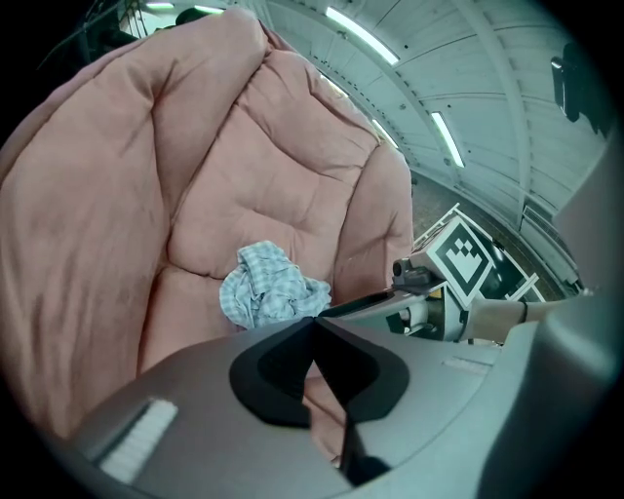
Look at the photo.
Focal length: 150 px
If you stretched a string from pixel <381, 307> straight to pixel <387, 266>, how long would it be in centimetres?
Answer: about 23 centimeters
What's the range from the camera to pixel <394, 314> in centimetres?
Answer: about 12 centimeters
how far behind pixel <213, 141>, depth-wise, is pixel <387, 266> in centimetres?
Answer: about 13 centimeters
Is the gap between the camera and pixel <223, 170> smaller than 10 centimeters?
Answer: no
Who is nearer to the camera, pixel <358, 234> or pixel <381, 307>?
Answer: pixel <381, 307>
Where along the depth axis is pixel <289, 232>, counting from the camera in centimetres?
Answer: about 34 centimeters
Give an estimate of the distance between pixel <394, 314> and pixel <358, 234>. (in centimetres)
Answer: about 28 centimeters
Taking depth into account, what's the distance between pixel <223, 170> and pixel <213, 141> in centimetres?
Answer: about 6 centimeters
